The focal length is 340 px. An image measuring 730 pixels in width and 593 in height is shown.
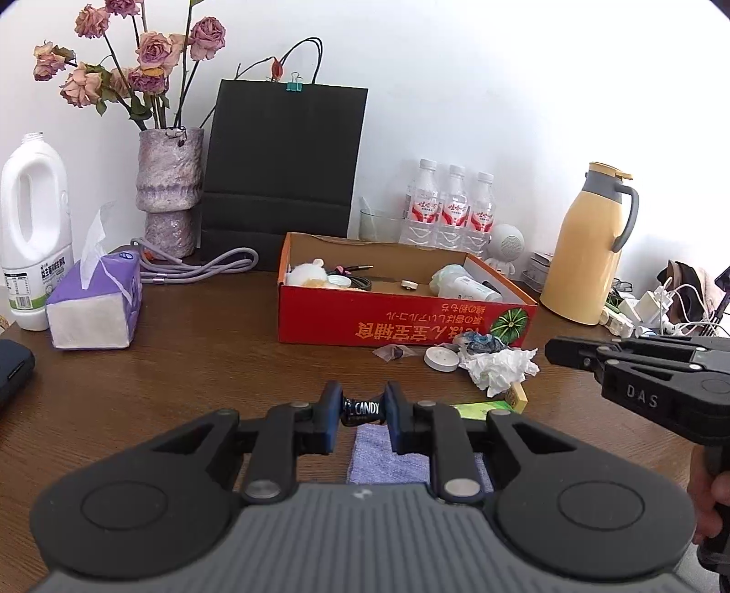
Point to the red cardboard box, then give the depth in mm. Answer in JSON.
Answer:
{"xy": [388, 319], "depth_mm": 376}

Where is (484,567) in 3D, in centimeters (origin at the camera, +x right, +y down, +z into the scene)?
(1.8, 3.8, 3.6)

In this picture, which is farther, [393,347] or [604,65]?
[604,65]

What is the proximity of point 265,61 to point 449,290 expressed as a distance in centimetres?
50.1

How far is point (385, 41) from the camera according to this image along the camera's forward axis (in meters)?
0.516

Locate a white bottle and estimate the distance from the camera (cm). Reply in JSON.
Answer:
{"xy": [470, 288], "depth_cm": 44.6}

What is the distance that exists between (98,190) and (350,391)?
691mm

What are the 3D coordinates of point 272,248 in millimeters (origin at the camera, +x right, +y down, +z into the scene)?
(-152, -96, 556)

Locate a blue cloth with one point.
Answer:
(388, 452)

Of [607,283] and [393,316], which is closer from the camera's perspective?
[393,316]

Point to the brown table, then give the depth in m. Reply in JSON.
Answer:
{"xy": [205, 365], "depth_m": 0.310}

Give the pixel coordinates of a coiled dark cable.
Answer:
(361, 281)

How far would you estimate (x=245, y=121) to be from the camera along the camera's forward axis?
0.471m

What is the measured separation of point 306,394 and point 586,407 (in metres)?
0.321

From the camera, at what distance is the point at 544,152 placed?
0.642 meters

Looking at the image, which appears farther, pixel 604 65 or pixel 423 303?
pixel 604 65

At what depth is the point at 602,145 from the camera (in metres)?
0.640

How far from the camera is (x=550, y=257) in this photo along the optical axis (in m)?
0.711

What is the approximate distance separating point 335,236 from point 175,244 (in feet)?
0.960

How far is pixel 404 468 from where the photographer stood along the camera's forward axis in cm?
22.8

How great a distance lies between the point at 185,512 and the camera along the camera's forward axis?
47mm

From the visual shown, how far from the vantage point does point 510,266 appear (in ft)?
2.282
